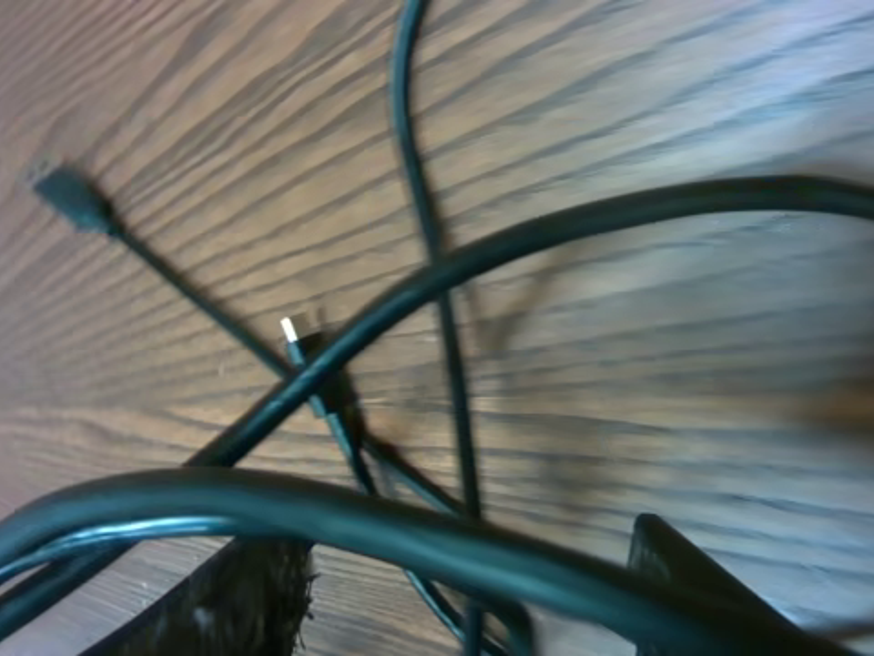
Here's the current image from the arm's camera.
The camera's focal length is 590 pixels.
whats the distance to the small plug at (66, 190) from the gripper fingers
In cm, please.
Something like 23.3 cm.
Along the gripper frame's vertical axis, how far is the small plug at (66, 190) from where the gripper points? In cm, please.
Go 2.3 cm up.
